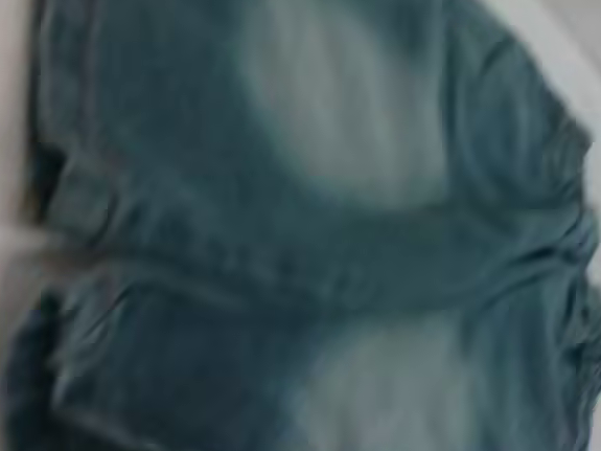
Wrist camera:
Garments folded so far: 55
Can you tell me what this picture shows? A blurry close-up of a pair of blue denim shorts with faded patches, lying sideways on a pale surface.
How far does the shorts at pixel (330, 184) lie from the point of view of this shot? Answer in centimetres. 28.5
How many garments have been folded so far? 55 garments
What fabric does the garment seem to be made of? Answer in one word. Denim
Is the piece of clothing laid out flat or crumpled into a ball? Laid out flat
